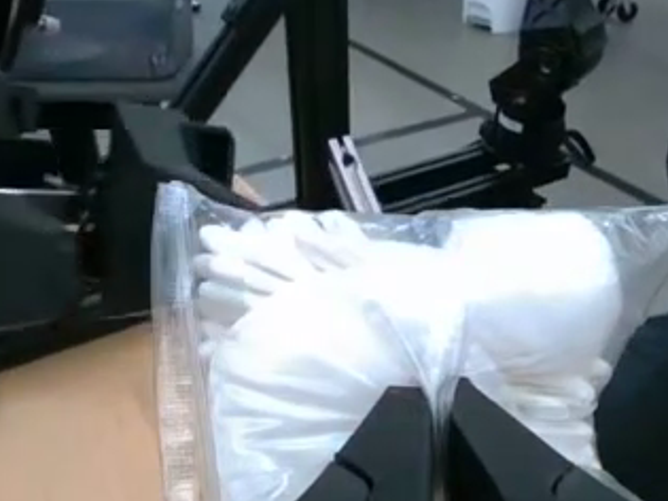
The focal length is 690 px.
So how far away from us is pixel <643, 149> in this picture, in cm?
223.9 cm
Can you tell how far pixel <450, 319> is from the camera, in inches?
4.7 in
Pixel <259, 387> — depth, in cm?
12.0 cm
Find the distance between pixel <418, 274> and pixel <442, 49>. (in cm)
359.3 cm
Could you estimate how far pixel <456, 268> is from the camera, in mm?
128 mm
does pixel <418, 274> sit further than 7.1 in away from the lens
Nope
